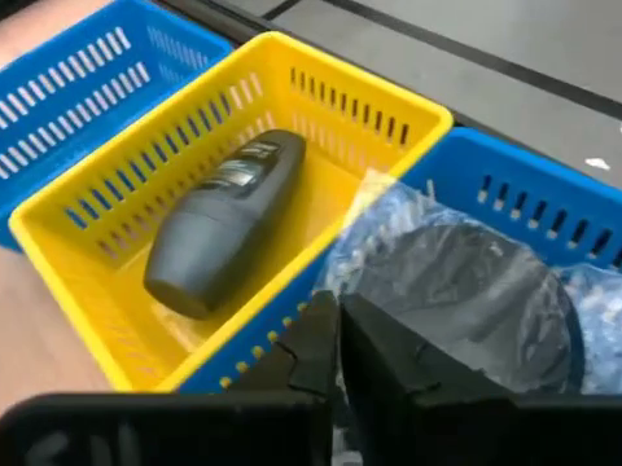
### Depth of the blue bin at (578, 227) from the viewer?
Somewhere near 0.147 m.

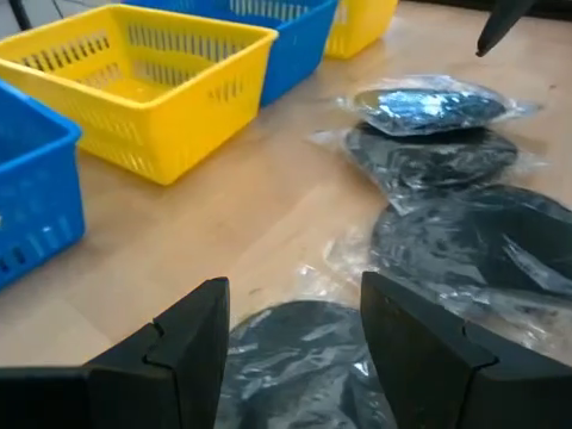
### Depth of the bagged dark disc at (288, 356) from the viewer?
Somewhere near 0.133 m.

